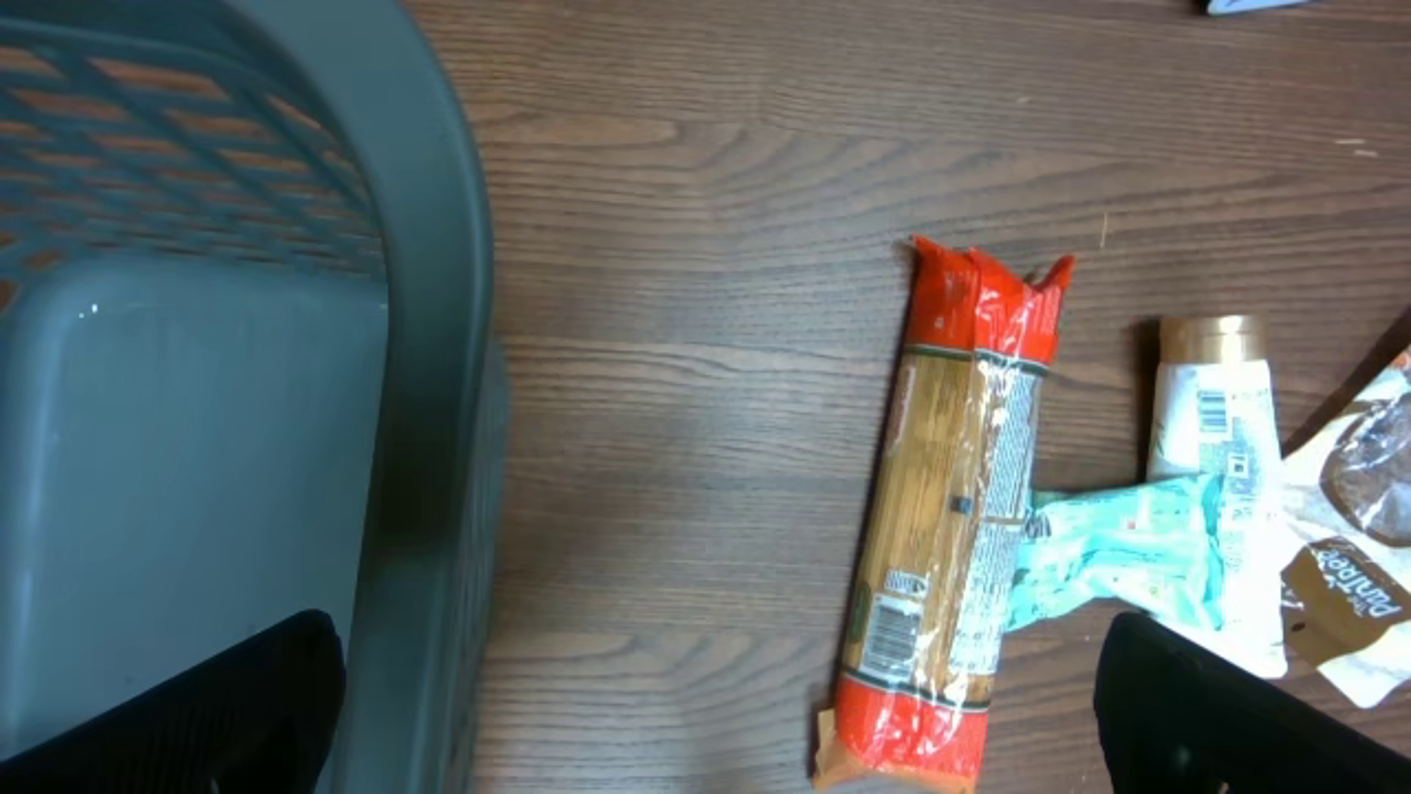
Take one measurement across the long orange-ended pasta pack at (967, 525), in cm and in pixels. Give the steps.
Actual size: about 7.6 cm
Edges: (874, 508), (1019, 535)
Size in the image = sqrt((1019 - 874)^2 + (535 - 508)^2) = 147 px
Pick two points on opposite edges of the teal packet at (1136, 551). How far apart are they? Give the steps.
Actual size: about 10.7 cm
Edges: (1018, 553), (1217, 551)
Size in the image = sqrt((1217 - 1018)^2 + (553 - 551)^2) = 199 px
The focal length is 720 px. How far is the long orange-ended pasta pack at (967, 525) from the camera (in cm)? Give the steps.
Distance from the camera = focal length * actual size / size in the image = 720 * 7.6 / 147 = 37.2 cm
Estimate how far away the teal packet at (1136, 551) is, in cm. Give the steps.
Distance from the camera = focal length * actual size / size in the image = 720 * 10.7 / 199 = 38.7 cm
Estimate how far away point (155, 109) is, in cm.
17.8
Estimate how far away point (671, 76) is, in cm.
39.4
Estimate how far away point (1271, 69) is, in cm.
42.4
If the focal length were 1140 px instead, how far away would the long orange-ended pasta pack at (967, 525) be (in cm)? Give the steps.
Distance from the camera = focal length * actual size / size in the image = 1140 * 7.6 / 147 = 58.9 cm
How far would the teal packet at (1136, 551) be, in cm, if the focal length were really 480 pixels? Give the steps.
Distance from the camera = focal length * actual size / size in the image = 480 * 10.7 / 199 = 25.8 cm
